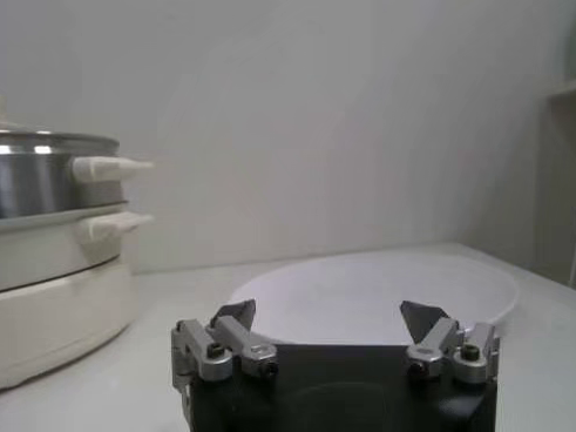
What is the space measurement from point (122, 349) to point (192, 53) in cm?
47.0

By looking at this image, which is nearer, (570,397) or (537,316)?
(570,397)

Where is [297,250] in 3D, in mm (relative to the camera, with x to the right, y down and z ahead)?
(18, 61, 690)

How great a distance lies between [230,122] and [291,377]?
1.863 ft

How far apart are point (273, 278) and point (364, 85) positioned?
14.56 inches

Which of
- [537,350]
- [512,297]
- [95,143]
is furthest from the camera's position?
[95,143]

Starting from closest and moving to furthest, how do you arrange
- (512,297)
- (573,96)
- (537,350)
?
(537,350)
(512,297)
(573,96)

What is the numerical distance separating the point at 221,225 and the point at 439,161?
40.1 cm

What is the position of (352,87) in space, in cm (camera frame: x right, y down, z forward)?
(11.1, -21.8, 65.8)

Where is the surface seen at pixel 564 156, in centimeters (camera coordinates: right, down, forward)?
(49.8, -10.7, 66.7)

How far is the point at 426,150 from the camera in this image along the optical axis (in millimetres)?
675

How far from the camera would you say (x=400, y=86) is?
2.166ft

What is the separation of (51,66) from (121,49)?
0.116 m

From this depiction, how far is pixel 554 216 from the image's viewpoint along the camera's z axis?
27.09 inches

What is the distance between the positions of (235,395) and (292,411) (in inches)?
0.86

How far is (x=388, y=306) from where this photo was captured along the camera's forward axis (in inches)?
16.00

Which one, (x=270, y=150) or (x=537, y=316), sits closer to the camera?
(x=537, y=316)

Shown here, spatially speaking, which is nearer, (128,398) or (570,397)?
(570,397)

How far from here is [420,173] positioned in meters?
0.680

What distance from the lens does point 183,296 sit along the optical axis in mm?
543

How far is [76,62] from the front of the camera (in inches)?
25.49

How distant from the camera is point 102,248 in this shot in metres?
0.409

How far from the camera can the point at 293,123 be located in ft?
2.175
